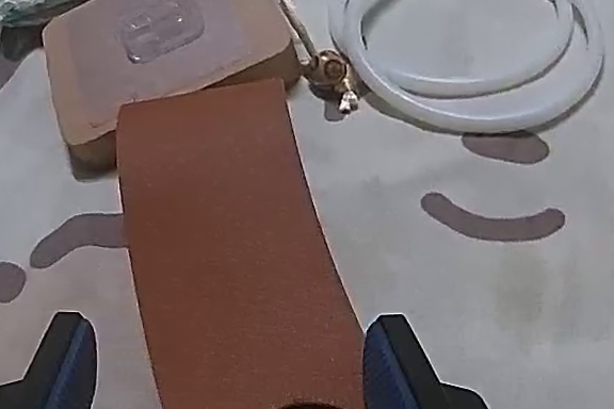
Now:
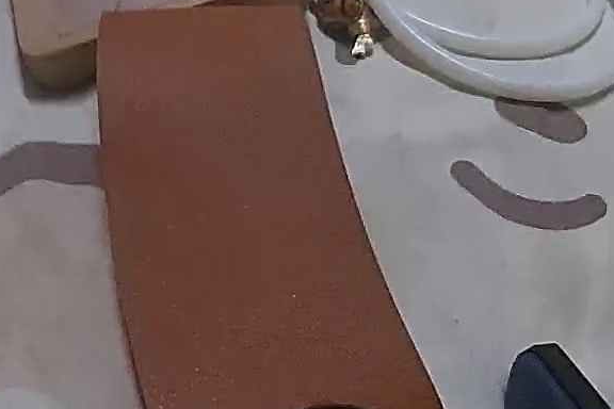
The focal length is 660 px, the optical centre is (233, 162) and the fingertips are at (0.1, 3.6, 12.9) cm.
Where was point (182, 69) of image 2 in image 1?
[185, 148]
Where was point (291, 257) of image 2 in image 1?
[272, 289]
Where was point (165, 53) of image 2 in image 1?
[171, 131]
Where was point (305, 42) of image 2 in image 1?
[282, 109]
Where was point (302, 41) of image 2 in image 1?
[280, 109]
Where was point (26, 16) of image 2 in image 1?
[65, 109]
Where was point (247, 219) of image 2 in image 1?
[238, 262]
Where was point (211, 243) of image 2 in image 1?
[210, 283]
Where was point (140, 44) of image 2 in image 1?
[150, 125]
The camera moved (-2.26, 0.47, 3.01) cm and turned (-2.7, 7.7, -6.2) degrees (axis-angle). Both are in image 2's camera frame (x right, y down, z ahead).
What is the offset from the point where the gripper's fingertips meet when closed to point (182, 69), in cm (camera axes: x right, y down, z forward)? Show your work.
Same point in image 1: (185, 148)
Lens distortion: small
With the camera's turn undone = (185, 148) rotated by (2.7, -7.7, 6.2) degrees = (98, 106)
Shift in x = 98 - 182 = -84 px
Pixels from centre = 98 - 233 = -135 px
Depth = (focal length × move right - pixels from centre × move ahead) / shift = (660 × (-2.26) - (-135) × 3.01) / (-84) = (-1491.6 - (-406.35)) / (-84) = -1085.25 / (-84) = 12.9 cm
Right of the camera = (x - centre x) × depth / focal length = (182 - 233) × 12.9 / 660 = -1.0 cm
Down from the camera = (y - centre y) × depth / focal length = (69 - 162) × 12.9 / 660 = -1.8 cm
Offset = (right, down, depth) - fingertips = (-1.0, -1.8, 12.9) - (0.1, 3.6, 12.9) = (-1.1, -5.4, 0.0) cm
Between the fingers? no
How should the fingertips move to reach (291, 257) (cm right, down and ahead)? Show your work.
Same point in image 1: (272, 289)
Lens distortion: small
With the camera's turn undone = (272, 289) rotated by (2.7, -7.7, 6.2) degrees = (171, 256)
Shift in x = 171 - 291 = -120 px
Pixels from centre = 171 - 233 = -62 px
Depth = (focal length × move right - pixels from centre × move ahead) / shift = (660 × (-2.26) - (-62) × 3.01) / (-120) = (-1491.6 - (-186.62)) / (-120) = -1304.98 / (-120) = 10.9 cm
Right of the camera = (x - centre x) × depth / focal length = (291 - 233) × 10.9 / 660 = 1.0 cm
Down from the camera = (y - centre y) × depth / focal length = (257 - 162) × 10.9 / 660 = 1.6 cm
Offset = (right, down, depth) - fingertips = (1.0, 1.6, 10.9) - (0.1, 3.6, 12.9) = (0.9, -2.0, -2.0) cm
Between the fingers? no
